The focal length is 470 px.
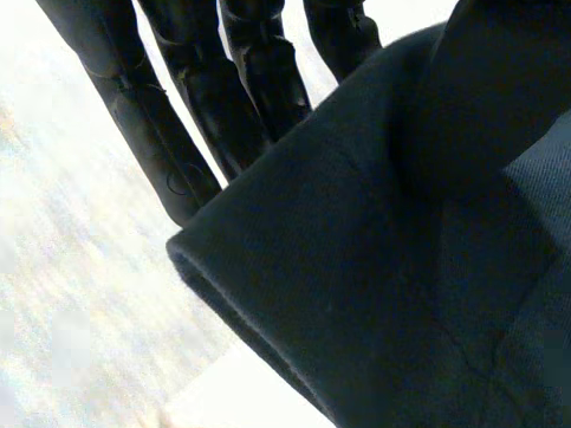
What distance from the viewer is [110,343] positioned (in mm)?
596

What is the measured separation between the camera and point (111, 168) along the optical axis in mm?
582

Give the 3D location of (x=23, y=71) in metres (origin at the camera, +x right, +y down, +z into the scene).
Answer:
(-0.296, -0.161, 0.545)

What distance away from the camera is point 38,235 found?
22.12 inches

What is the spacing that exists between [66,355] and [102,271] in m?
0.11

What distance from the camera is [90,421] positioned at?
596mm

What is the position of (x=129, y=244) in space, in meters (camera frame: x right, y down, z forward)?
(-0.194, 0.038, 0.595)

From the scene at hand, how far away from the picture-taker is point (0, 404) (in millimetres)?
563

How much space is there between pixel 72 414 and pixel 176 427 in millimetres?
230

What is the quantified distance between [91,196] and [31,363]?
211 millimetres

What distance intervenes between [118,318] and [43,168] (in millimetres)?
202

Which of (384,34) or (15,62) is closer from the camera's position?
(15,62)

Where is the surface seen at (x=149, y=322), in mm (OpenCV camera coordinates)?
(-175, 140, 609)

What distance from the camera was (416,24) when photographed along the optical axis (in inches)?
27.69

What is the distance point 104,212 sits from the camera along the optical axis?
1.913 feet

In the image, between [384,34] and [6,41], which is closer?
[6,41]

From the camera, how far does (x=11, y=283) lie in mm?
557

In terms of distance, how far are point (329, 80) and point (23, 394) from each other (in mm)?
562

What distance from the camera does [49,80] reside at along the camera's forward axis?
554mm

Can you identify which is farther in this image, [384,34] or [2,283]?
[384,34]

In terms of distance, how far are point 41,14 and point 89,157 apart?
167 millimetres
